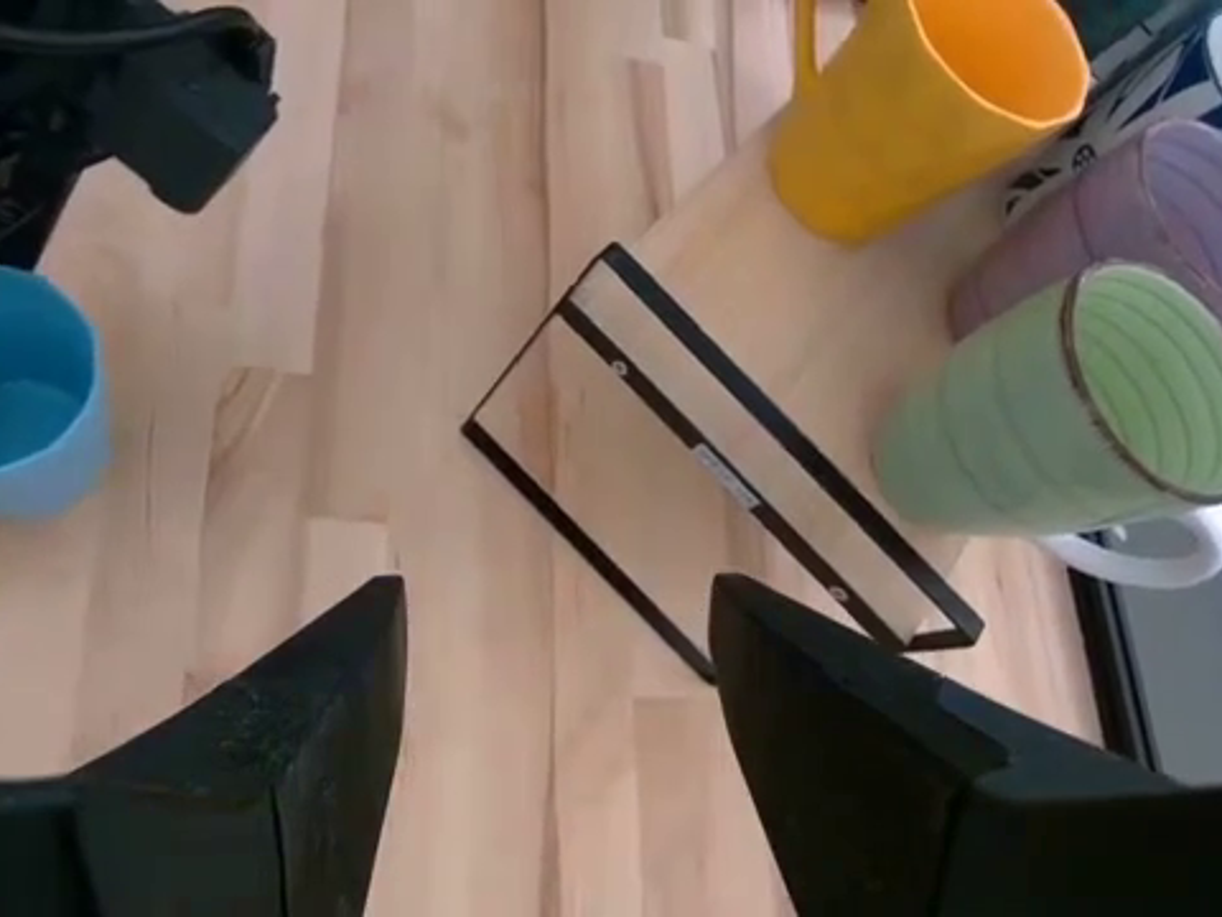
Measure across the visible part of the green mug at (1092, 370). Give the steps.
Actual size ≈ 10.3 cm
Edge pixels: (1042, 541), (1125, 262)
Size in the image = √((1125 - 1042)² + (541 - 262)²) = 291 px
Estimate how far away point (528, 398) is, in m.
0.485
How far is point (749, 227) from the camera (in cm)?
37.5
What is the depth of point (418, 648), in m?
0.421
